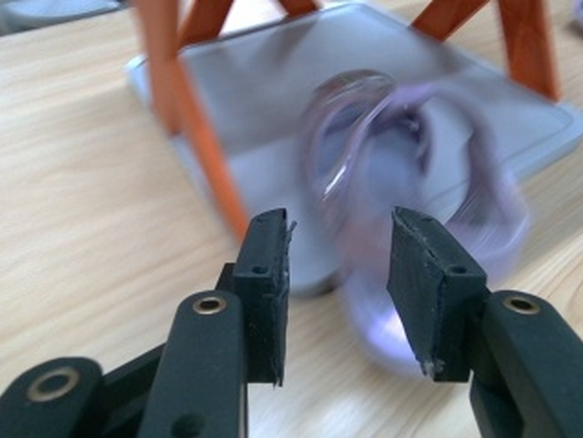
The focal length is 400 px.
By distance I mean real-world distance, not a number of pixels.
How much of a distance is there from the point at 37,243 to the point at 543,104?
0.329 meters

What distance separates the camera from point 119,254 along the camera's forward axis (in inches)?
8.11

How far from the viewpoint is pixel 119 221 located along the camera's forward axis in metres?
0.221

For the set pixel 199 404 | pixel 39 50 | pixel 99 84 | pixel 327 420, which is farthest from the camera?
pixel 39 50

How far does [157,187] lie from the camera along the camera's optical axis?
0.782 feet

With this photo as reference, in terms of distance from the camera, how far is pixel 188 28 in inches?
12.93

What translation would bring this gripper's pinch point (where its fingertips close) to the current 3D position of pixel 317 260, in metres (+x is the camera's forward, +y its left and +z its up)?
(0.075, -0.001, -0.012)

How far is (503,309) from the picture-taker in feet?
0.219

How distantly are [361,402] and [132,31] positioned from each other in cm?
38.5

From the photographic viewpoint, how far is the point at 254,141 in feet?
0.831

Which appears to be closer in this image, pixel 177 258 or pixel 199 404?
pixel 199 404

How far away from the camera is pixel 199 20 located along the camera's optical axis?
32.9cm

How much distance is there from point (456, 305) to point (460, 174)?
171 millimetres

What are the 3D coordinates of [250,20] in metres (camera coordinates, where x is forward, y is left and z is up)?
(0.381, 0.039, 0.191)

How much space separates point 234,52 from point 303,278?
0.757ft

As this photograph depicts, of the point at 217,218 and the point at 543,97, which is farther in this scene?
the point at 543,97

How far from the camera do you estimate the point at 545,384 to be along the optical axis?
5.1 cm

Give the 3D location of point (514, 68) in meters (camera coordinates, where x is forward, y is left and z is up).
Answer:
(0.279, -0.161, 0.108)

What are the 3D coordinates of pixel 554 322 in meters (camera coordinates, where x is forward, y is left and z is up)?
(0.063, -0.043, -0.017)

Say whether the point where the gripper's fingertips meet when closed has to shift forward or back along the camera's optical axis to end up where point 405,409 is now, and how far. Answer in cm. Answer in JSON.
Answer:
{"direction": "forward", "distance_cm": 4.0}

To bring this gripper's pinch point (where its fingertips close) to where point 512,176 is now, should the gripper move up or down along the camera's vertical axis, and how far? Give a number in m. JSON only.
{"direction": "up", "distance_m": 0.032}

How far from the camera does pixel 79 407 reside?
0.169 feet

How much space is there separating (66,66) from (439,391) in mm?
370

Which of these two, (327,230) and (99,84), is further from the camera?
(99,84)

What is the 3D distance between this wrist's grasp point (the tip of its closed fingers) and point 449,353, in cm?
4.6

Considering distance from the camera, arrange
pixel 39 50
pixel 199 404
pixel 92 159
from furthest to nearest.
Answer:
pixel 39 50 → pixel 92 159 → pixel 199 404

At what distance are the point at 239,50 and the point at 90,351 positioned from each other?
261mm
